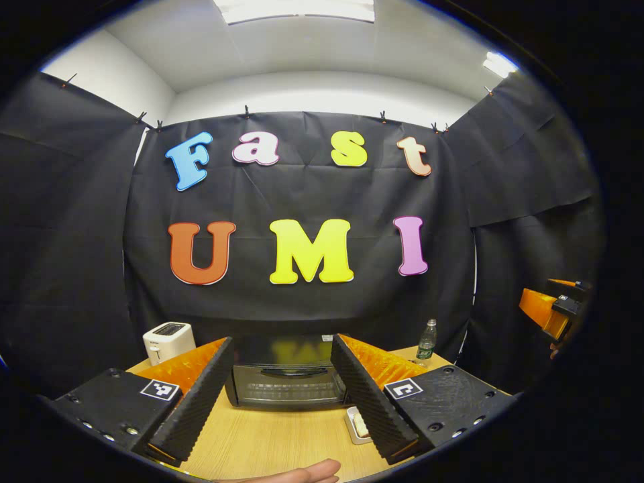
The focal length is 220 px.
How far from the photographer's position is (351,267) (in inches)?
34.13

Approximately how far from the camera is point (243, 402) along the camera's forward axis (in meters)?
0.34

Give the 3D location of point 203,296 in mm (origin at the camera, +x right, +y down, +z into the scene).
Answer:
(-467, 255, 736)

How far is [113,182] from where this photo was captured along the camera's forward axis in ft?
1.88

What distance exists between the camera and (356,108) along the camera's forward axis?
1103 mm

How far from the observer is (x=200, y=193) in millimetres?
824

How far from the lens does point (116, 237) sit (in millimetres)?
599

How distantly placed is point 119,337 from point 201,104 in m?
1.77

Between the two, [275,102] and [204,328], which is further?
[275,102]

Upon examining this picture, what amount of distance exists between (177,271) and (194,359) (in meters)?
0.84

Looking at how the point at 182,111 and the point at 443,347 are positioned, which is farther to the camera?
the point at 182,111

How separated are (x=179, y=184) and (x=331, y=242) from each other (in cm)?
76.7

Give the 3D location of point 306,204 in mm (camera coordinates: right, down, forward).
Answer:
(-66, -181, 919)

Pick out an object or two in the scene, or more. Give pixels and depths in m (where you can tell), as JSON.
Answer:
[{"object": "black electric oven", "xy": [286, 383], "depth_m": 0.365}, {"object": "wooden table", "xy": [274, 442]}, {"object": "white toaster", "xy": [167, 341], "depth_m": 0.443}]

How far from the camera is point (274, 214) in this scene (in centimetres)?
88.7

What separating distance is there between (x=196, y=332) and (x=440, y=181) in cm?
138.5

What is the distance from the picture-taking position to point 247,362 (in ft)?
1.22
